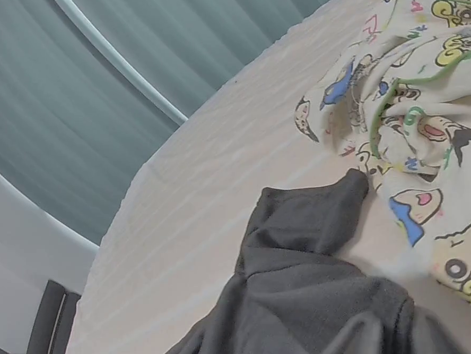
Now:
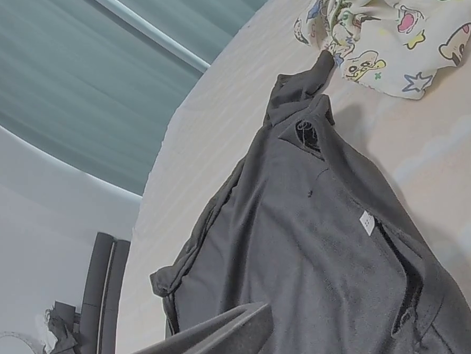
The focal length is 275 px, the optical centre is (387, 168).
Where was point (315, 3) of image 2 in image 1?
[340, 77]
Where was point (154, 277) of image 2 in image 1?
out of view
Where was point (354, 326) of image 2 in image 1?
out of view
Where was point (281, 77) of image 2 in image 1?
[269, 193]
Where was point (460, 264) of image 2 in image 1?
out of view
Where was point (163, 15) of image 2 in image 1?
[144, 55]
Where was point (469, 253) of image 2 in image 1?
out of view
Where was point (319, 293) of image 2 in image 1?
out of view
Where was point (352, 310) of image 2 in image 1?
out of view
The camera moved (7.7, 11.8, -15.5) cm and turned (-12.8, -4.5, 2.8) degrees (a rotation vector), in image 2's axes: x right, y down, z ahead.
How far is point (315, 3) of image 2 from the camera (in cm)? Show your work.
In image 1: (340, 77)
Lens distortion: too large to triangulate
Depth by eye ~ 35.6 cm
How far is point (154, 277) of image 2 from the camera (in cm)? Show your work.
In image 1: out of view, so can't triangulate
Depth by eye ~ 40.5 cm
